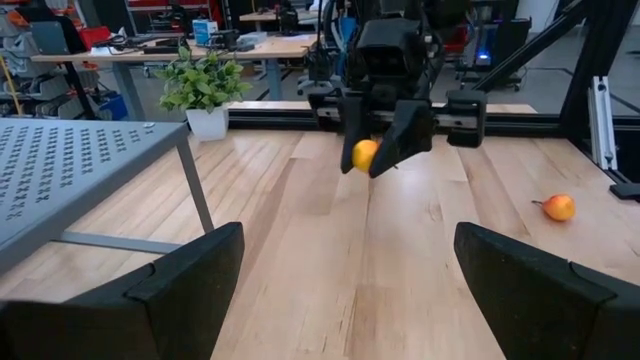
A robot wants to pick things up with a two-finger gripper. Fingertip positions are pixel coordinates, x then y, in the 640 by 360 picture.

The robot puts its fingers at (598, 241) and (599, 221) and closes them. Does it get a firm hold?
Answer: No

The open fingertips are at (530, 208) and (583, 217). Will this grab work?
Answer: Yes

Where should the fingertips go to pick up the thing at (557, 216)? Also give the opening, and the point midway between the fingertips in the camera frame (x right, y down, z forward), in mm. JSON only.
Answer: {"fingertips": [[529, 214], [586, 214]], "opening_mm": 66, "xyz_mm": [280, 37, 382]}

